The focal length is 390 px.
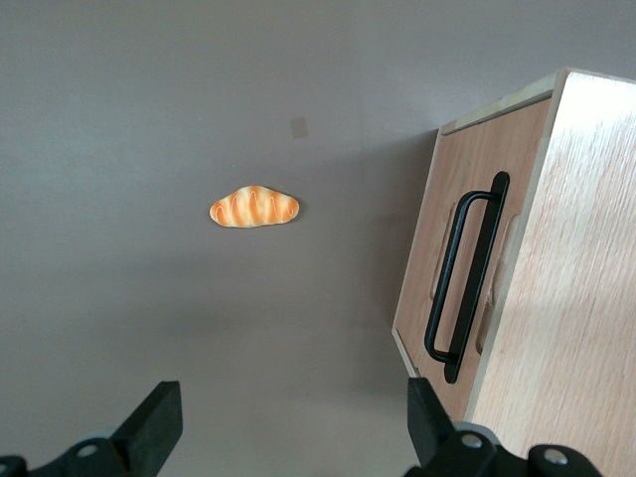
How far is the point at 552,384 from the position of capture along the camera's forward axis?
1.009ft

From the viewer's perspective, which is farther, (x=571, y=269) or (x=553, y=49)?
(x=553, y=49)

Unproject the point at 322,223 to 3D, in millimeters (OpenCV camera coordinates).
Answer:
(2, -34, 619)

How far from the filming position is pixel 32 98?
1.948 ft

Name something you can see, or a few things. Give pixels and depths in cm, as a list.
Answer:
- long black bar handle (467, 279): 37.7 cm

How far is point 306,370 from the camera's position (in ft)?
2.168

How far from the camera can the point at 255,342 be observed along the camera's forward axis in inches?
25.73

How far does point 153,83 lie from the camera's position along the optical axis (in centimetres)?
58.8

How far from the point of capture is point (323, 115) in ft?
1.943

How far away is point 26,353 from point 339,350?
1.773 feet

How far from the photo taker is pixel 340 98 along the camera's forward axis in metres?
0.588

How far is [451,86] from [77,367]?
773 millimetres

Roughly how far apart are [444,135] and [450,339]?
0.308 m

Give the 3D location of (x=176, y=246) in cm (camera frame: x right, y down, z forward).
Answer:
(-23.6, 0.5, 62.8)

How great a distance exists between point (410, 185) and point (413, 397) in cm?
50.8

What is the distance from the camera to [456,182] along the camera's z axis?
1.544ft

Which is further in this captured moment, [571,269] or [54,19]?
[54,19]

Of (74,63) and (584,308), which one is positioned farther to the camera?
(74,63)
